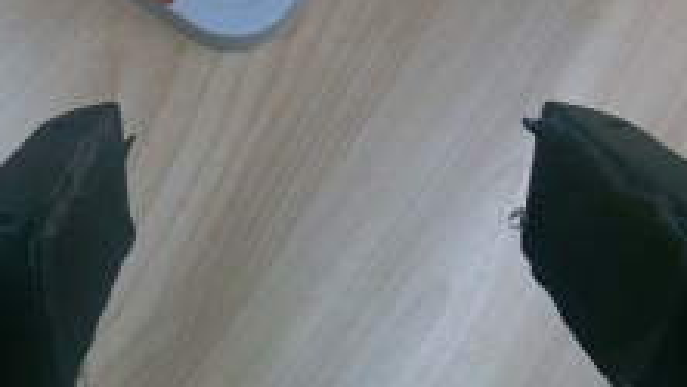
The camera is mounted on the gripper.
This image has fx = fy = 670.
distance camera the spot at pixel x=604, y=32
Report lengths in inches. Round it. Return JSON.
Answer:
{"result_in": 10}
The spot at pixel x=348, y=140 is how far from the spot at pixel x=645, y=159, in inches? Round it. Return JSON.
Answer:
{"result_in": 5}
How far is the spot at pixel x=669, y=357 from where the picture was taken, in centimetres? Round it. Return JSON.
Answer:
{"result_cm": 8}
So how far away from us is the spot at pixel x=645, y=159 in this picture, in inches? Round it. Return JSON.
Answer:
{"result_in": 4}
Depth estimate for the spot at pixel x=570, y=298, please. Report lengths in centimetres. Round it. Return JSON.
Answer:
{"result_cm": 10}
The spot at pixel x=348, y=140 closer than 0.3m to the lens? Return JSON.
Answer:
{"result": true}
